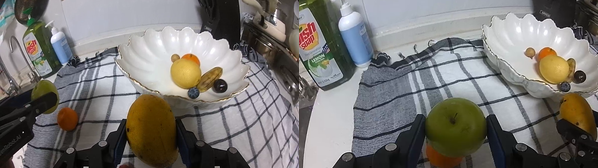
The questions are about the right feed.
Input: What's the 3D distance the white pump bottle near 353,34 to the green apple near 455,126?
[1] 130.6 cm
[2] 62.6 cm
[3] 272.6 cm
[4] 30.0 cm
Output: 4
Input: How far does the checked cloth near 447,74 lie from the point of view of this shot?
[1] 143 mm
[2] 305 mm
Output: 2
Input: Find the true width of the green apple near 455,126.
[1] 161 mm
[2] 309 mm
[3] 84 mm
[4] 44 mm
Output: 4
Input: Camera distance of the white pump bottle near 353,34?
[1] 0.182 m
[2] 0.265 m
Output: 2
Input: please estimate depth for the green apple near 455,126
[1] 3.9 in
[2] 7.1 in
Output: 1
